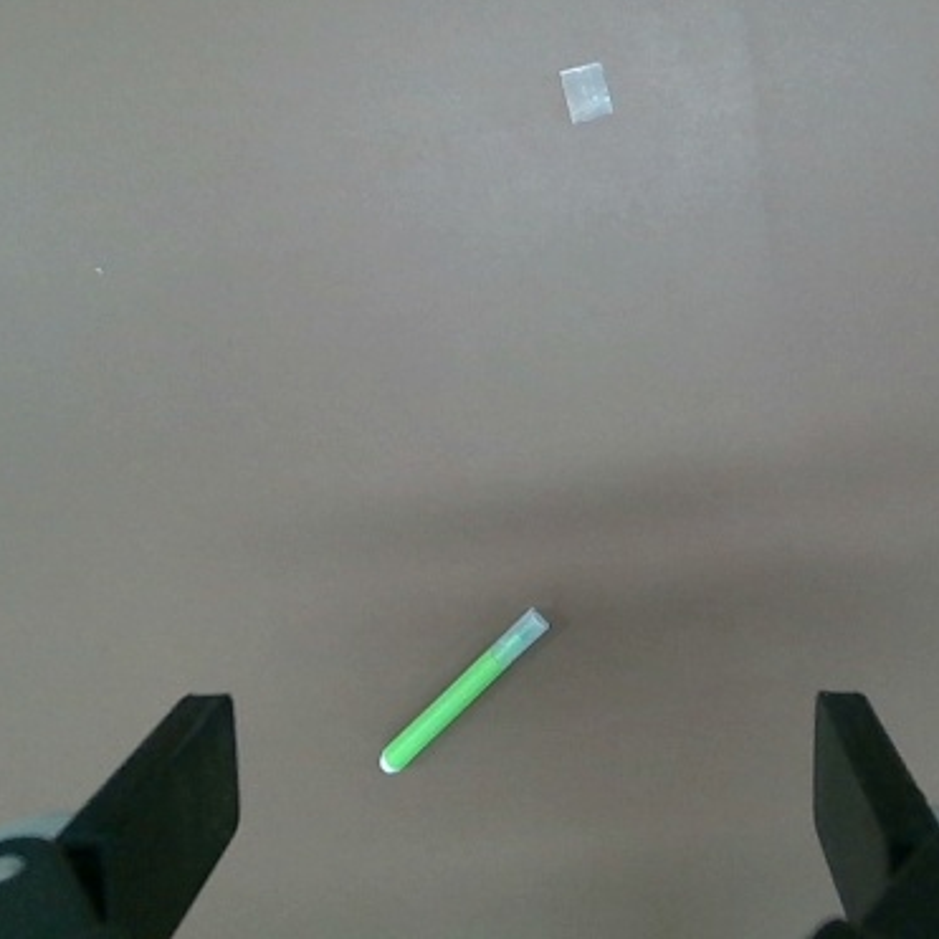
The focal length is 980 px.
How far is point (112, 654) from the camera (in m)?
0.59
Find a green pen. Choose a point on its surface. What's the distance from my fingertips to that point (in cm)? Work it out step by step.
Where the fingertips would meet: pixel (528, 713), depth ≈ 16.4 cm
Green pen: pixel (527, 628), depth ≈ 56.9 cm
Forward = object depth - fingertip depth = 56.9 - 16.4 = 40.5 cm
Right of the fingertips ≈ -2.6 cm
Down from the fingertips ≈ 10.4 cm
Total distance = sqrt(forward^2 + right^2 + down^2) = sqrt(40.5^2 + (-2.6)^2 + 10.4^2) = 41.9 cm
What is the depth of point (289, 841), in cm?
59.5
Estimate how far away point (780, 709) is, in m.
0.57
